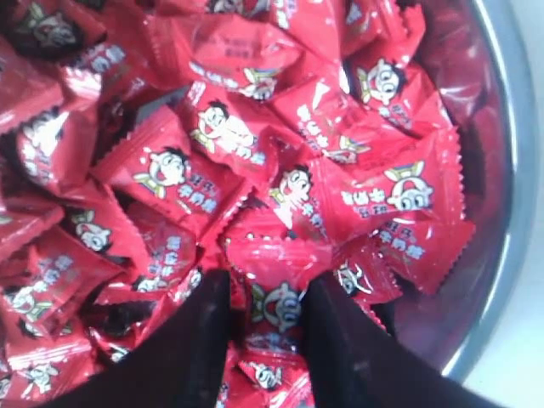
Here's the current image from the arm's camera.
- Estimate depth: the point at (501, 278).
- approximately 4.8 in
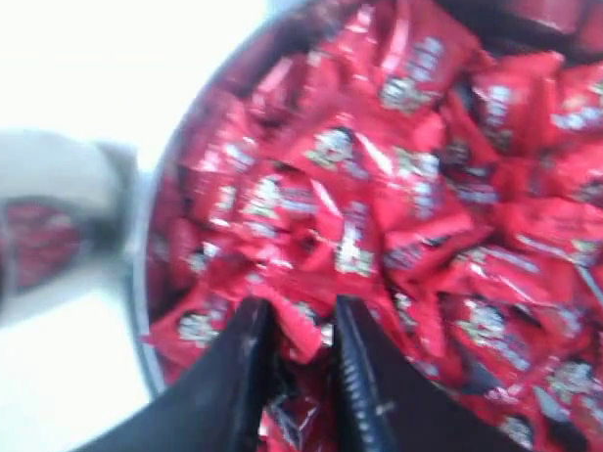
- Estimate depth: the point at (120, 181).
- approximately 8.1 in
